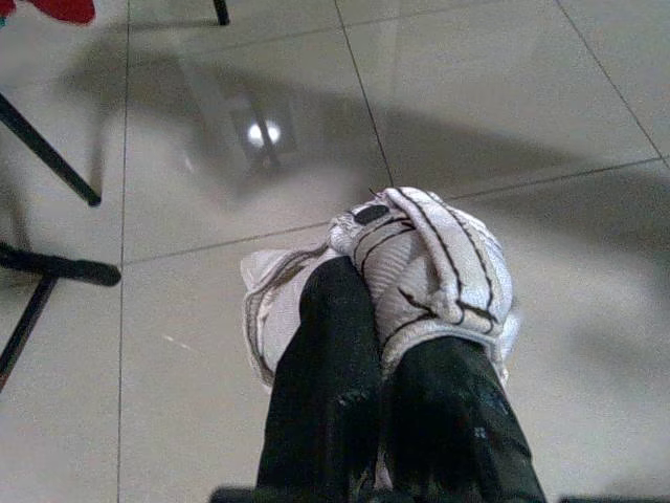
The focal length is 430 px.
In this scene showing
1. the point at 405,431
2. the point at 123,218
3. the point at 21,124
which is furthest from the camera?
the point at 123,218

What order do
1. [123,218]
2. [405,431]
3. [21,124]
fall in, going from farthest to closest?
[123,218]
[21,124]
[405,431]

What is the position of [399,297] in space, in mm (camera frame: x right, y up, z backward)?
(10, -7, -70)

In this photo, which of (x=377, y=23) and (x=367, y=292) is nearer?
(x=367, y=292)

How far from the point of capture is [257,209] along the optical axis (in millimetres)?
894

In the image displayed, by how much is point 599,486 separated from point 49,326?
100.3cm

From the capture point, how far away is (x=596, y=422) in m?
0.702

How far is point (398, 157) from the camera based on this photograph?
937mm

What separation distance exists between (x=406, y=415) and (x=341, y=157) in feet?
2.977

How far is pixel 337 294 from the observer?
0.226ft

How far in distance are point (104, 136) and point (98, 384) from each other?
569 millimetres

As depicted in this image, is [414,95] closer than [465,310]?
No

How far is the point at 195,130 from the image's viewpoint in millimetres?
986

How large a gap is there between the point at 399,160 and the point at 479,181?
0.581 feet

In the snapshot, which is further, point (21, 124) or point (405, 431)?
point (21, 124)

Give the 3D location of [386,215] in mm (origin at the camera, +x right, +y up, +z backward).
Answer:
(10, 8, -86)

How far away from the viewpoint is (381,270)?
7.6cm

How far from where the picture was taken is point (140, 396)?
757mm

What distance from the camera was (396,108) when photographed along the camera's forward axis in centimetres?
99.2

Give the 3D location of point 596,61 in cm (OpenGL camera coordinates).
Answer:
(61.4, 45.9, -100.9)

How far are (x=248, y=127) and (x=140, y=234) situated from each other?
1.107 feet

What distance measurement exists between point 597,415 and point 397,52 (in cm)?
89.2

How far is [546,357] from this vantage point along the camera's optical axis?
75.3cm
